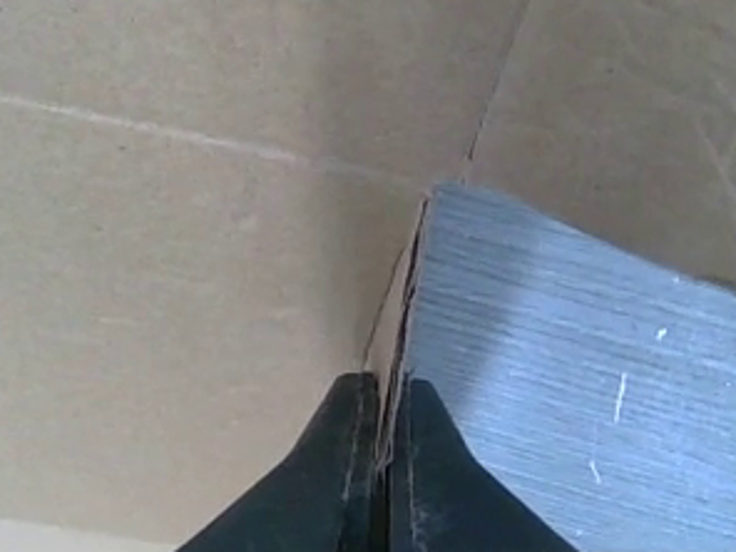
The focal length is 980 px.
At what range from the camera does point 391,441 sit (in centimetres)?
11.5

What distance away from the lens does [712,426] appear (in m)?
0.309

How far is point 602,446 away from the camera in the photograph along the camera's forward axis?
31.6cm

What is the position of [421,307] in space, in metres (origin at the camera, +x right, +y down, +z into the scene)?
(0.017, 0.010, 0.316)

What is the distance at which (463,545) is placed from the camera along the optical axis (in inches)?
3.25

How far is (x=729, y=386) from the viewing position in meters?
0.305

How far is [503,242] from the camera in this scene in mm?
307

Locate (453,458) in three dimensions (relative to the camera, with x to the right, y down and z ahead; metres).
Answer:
(0.009, 0.020, 0.106)

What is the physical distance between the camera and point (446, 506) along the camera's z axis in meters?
0.092

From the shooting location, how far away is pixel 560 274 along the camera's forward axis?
1.005ft

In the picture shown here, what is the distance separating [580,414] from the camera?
1.034 ft
